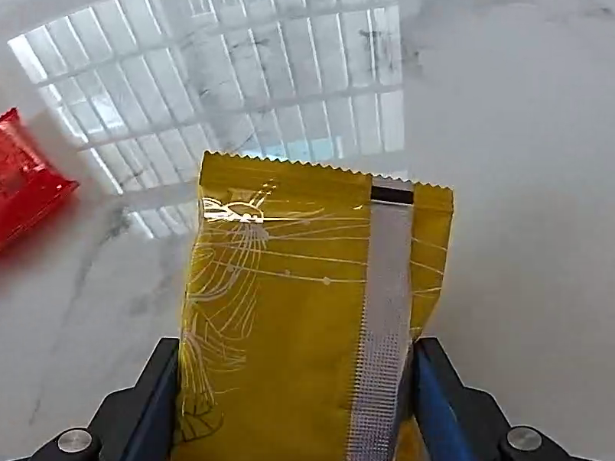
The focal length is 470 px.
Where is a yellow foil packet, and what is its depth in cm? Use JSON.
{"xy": [315, 272], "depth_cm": 10.7}
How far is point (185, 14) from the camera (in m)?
0.279
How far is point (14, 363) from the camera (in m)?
0.150
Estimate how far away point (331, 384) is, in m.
0.099
